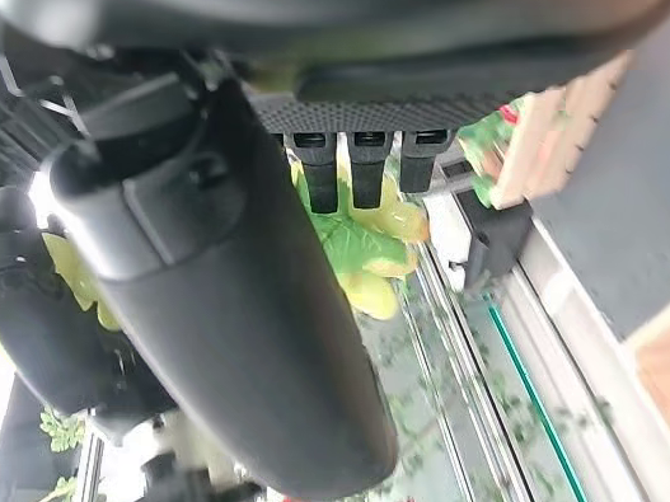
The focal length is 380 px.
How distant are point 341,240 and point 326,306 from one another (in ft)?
0.317

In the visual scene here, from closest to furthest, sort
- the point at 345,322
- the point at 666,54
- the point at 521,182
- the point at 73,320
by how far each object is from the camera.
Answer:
the point at 345,322 < the point at 73,320 < the point at 666,54 < the point at 521,182

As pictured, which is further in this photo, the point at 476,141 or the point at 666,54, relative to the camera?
the point at 476,141

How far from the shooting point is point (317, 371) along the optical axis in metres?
0.069

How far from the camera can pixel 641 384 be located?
19.95 inches

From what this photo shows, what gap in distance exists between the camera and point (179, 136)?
0.053m

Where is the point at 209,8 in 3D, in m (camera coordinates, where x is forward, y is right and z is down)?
(0.044, -0.015, -0.029)

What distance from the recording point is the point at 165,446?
20.6cm

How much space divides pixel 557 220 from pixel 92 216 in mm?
921

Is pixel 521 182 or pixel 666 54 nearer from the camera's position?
pixel 666 54

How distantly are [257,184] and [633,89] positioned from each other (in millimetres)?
681

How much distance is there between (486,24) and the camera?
49mm

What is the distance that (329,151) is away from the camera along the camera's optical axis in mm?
132

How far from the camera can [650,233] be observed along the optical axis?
595mm

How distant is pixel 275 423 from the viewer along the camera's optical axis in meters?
0.067

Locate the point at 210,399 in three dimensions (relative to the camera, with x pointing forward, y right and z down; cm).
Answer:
(6.4, -2.1, 2.5)

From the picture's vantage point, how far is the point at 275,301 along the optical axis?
0.206 feet

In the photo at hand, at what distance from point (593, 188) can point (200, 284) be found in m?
0.794

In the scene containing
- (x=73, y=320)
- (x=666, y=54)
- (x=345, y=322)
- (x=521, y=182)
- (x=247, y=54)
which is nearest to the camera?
(x=247, y=54)

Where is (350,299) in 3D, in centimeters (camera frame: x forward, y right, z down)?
(16.4, 0.6, 2.1)

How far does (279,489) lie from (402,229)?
121 millimetres

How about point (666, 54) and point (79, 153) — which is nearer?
point (79, 153)

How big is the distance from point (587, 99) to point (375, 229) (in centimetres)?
59.1
